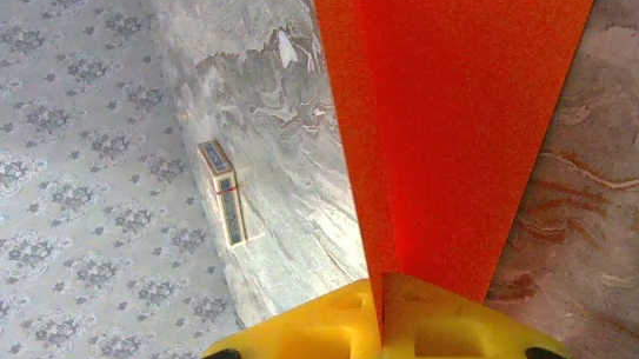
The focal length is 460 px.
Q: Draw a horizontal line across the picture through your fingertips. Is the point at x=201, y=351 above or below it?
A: below
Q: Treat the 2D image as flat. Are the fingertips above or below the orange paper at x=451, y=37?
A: below
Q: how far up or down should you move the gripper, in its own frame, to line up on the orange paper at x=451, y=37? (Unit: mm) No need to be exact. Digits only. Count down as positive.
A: -45
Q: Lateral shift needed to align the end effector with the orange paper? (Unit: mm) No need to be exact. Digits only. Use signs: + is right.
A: +16
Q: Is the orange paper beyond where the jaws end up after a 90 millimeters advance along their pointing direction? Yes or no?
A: no
